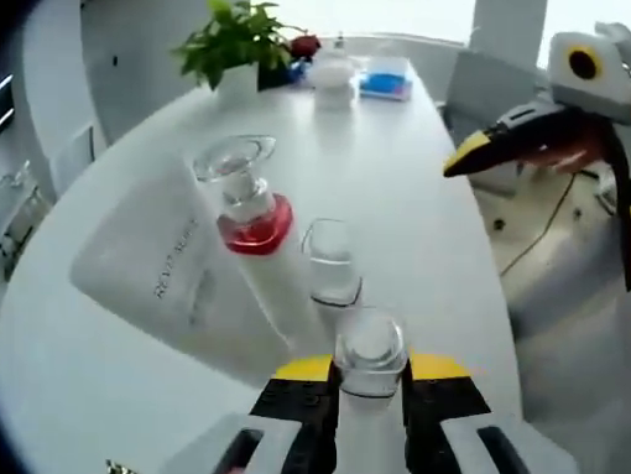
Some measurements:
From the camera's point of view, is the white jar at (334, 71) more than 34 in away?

no

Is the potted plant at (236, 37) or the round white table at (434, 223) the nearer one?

the round white table

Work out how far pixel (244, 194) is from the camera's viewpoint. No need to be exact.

5 in

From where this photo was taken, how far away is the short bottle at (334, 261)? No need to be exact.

5 in

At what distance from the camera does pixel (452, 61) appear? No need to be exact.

58 in

